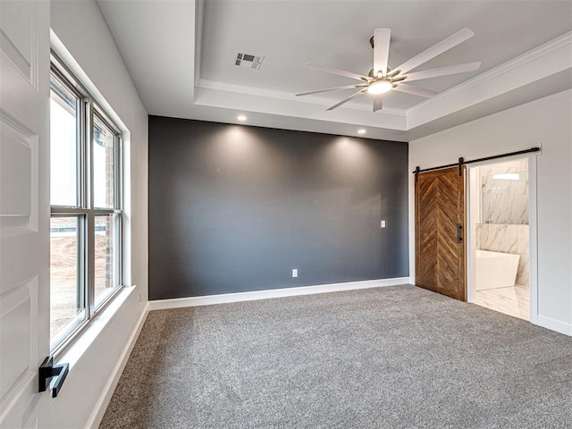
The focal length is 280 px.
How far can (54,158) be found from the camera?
147cm

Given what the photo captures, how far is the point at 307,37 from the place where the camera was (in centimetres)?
262

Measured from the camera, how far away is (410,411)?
6.03ft

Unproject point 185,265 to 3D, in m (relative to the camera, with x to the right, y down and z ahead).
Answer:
(-1.40, 0.71, 3.93)

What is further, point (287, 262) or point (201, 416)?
point (287, 262)

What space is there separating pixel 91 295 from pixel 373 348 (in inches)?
93.9

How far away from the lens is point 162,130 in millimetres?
3863

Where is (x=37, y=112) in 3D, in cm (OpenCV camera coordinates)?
(-68, -28, 78)

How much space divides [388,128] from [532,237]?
2334 mm

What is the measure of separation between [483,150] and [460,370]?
9.76ft

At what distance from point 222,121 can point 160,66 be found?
1.51 metres

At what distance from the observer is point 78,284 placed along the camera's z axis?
179 cm

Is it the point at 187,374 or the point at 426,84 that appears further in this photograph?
the point at 426,84

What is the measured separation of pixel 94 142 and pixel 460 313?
4.33 meters

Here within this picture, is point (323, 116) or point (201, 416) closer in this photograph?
point (201, 416)

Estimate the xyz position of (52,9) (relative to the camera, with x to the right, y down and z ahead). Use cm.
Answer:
(-103, -91, 125)

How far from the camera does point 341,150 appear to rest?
15.6 ft

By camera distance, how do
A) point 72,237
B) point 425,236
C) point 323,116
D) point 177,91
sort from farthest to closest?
1. point 425,236
2. point 323,116
3. point 177,91
4. point 72,237

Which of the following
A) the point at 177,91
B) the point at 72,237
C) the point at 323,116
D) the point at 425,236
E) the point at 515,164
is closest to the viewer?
the point at 72,237

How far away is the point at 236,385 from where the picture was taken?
6.96 feet

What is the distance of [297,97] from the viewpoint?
3.83 meters

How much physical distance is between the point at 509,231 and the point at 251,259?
523 centimetres

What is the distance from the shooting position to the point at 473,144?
13.2 ft
